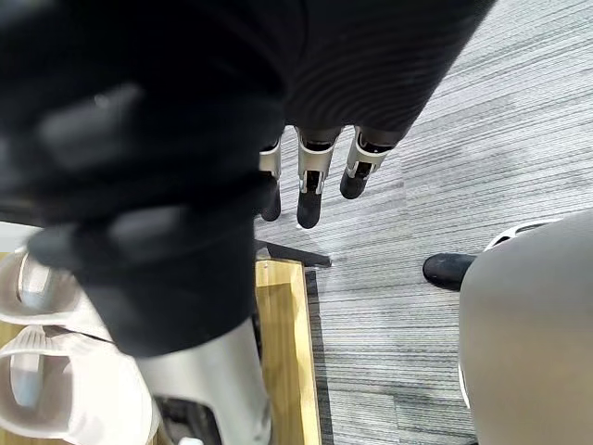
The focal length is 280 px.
Pixel (353, 373) sits 570 millimeters from the camera.
Seen from the camera, the grey carpet floor located at (445, 185) lies at a depth of 526 millimeters.
From pixel (401, 82) to the grey carpet floor located at (445, 185) it is 536 millimeters.
In this photo, of pixel (98, 402) and pixel (569, 32), the more distant one is pixel (569, 32).
The depth of pixel (351, 250) is 601 millimeters.
In the depth comparison of pixel (401, 82) and pixel (475, 141), the closer one is pixel (401, 82).
